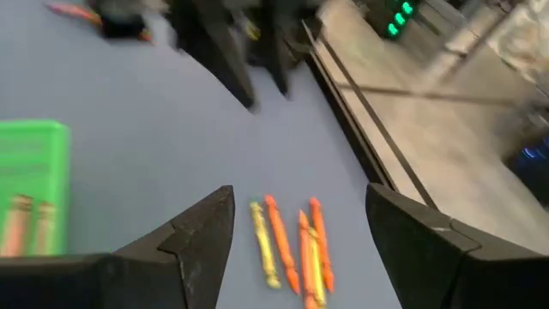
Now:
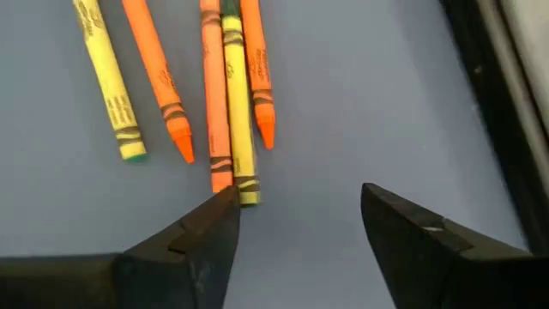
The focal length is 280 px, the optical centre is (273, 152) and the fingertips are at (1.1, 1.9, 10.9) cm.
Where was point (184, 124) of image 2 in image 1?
[294, 274]
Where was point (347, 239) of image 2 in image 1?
out of view
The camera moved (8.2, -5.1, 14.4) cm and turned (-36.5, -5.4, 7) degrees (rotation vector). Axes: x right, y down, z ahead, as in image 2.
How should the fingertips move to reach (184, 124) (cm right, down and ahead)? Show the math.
Match in image 1: (294, 274)
Lens distortion: small
With the camera's turn undone = (294, 274) rotated by (36.5, 5.4, -7) degrees = (323, 83)
Parallax in x = 323 - 184 = 139 px
Pixels from centre = 323 - 273 = 50 px
Depth = (focal length · move right - pixels from centre · move ahead) / parallax = (280 · 8.2 - 50 · 14.4) / 139 = (2296 - 720) / 139 = 1576 / 139 = 11.3 cm
Right of the camera = (x - centre x) · depth / focal length = (184 - 273) · 11.3 / 280 = -3.6 cm
Down from the camera = (y - centre y) · depth / focal length = (124 - 152) · 11.3 / 280 = -1.1 cm
From the fingertips = (right, down, depth) - fingertips = (-3.6, -1.1, 11.3) - (1.1, 1.9, 10.9) = (-4.7, -3.0, 0.4) cm
Is that point where the fingertips would close? no
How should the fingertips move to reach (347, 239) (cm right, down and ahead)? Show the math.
Match in image 1: out of view, so can't triangulate
Depth by eye ≈ 12.6 cm
Right of the camera = (x - centre x) · depth / focal length = (347 - 273) · 12.6 / 280 = 3.3 cm
Down from the camera = (y - centre y) · depth / focal length = (239 - 152) · 12.6 / 280 = 3.9 cm
From the fingertips = (right, down, depth) - fingertips = (3.3, 3.9, 12.6) - (1.1, 1.9, 10.9) = (2.2, 2.0, 1.7) cm
Is that point where the fingertips would close? no
